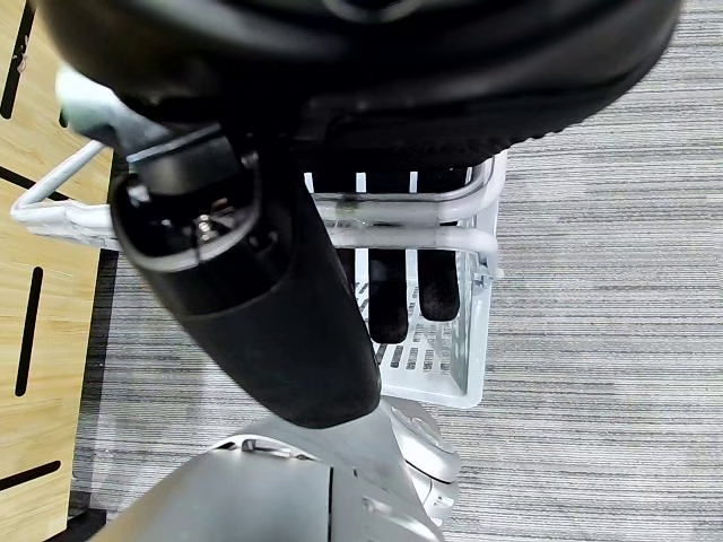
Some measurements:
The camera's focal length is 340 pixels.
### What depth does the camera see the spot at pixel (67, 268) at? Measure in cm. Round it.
56

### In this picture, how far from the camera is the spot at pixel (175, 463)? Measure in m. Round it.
0.64

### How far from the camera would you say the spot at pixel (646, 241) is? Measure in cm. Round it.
59

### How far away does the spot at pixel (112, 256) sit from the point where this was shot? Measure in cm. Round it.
72

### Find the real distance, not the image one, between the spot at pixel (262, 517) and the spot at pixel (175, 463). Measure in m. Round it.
0.68

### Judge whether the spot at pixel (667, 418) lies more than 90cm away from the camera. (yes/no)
no

